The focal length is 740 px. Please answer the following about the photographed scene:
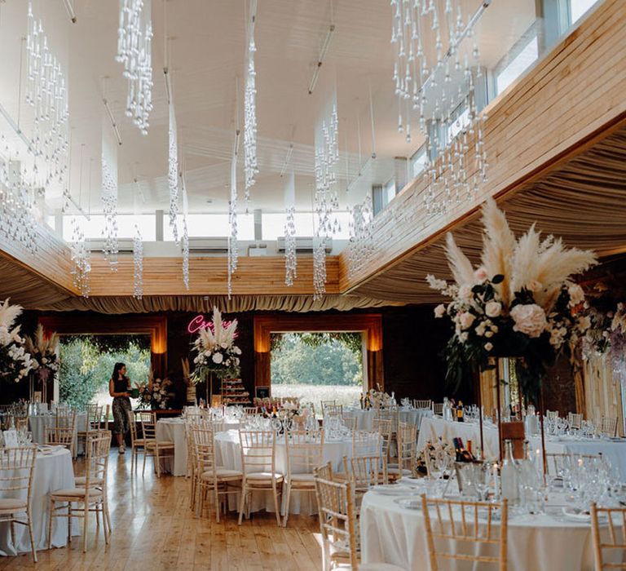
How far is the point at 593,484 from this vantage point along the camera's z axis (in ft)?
14.6

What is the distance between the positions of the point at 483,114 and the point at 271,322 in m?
12.0

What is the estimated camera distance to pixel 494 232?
4.61 m

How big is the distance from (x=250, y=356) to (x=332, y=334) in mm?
2199

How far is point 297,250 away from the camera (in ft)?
55.0

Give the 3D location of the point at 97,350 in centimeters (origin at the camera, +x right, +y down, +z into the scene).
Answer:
(-552, 166, 1884)

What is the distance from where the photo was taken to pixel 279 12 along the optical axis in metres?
7.87

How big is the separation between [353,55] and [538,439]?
5.08 metres

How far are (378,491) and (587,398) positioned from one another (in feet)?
24.2

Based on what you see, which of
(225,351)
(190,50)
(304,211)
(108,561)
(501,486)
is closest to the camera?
(501,486)

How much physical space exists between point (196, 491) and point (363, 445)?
2230 mm

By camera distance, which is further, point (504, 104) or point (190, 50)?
point (190, 50)

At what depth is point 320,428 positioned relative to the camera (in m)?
8.88

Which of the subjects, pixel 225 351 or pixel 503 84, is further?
pixel 225 351

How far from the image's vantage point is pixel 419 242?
368 inches

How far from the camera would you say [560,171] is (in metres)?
5.84

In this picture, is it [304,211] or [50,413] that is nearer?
[50,413]

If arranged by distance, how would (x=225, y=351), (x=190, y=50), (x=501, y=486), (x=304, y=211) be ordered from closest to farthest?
1. (x=501, y=486)
2. (x=190, y=50)
3. (x=225, y=351)
4. (x=304, y=211)

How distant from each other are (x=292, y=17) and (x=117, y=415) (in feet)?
33.7

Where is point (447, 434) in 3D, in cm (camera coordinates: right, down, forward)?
(216, 238, 1179)

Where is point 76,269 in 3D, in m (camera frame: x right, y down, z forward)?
(-4.64, -0.31, 14.42)

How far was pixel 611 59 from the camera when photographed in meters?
4.83

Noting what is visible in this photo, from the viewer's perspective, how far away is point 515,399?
14.5 metres
